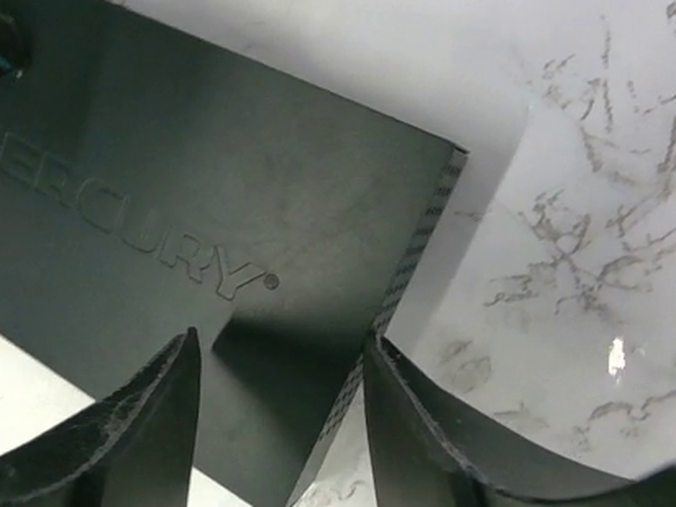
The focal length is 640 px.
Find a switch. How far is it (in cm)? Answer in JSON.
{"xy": [159, 194], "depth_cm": 16.1}
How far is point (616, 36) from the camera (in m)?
0.142
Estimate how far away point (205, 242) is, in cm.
15.7
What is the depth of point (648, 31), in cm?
14.0
